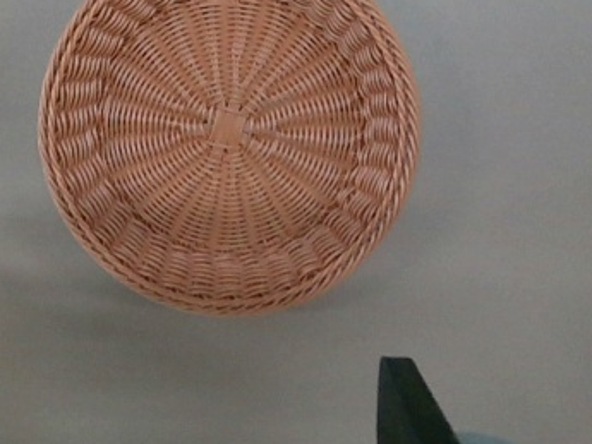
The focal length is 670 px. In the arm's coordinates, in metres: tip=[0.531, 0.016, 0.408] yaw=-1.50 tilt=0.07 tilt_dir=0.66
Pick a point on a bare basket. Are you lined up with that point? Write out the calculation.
Bare basket: at (230, 126)
Going straight down, the gripper lands at: (240, 167)
Gap right in the image ≈ -0.007 m
Gap up in the image ≈ 0.035 m
Image right, in the arm's axes = (cos(yaw), sin(yaw)) = (cos(-1.50), sin(-1.50)) = (0.071, -0.997)
Image up, in the arm's axes = (-sin(yaw), cos(yaw)) = (0.997, 0.071)
Move = gap right * image right + gap up * image up = -0.007 * (0.071, -0.997) + 0.035 * (0.997, 0.071) = (0.034, 0.009) m
Goal = tip + move = (0.531, 0.016) + (0.034, 0.009) = (0.565, 0.025) m
Length of the move = sqrt(0.034^2 + 0.009^2) = 0.035 m
Lined up (within 0.02 m)? 0.035 >= 0.02, so no
